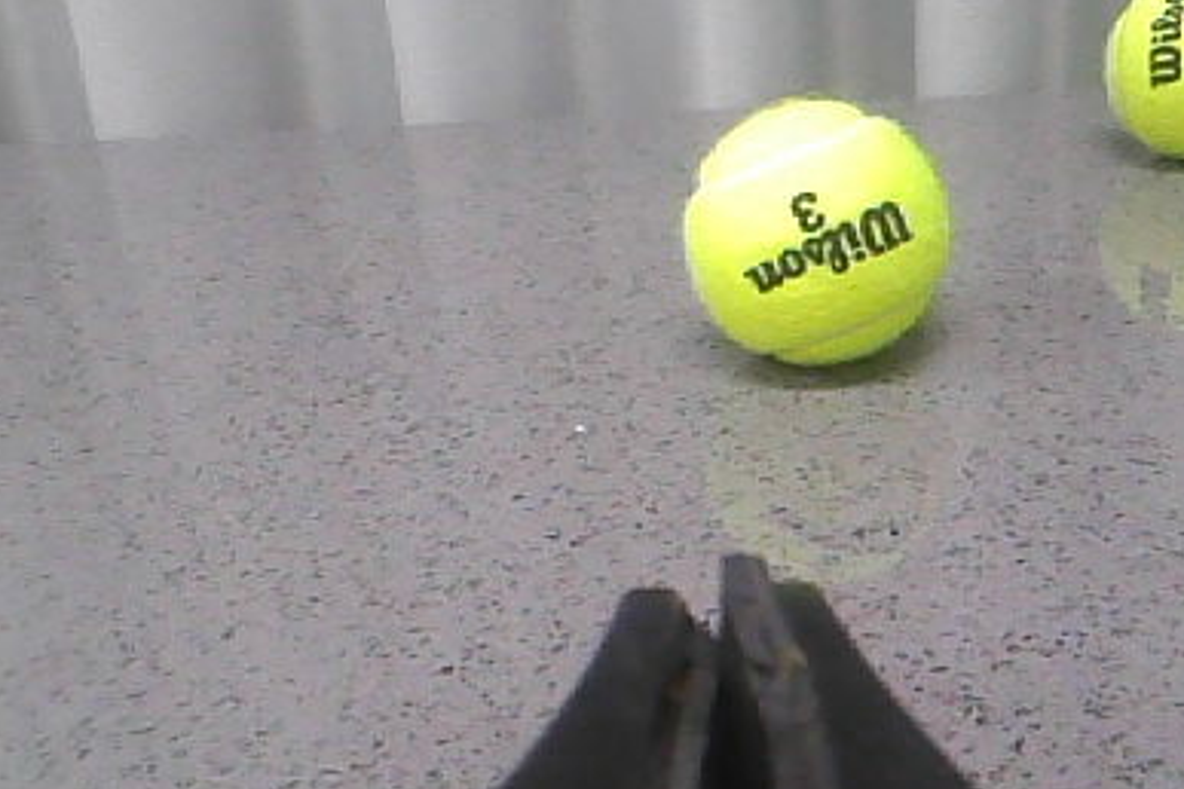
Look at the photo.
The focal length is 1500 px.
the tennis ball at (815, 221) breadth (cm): 6.4
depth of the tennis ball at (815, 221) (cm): 35.8
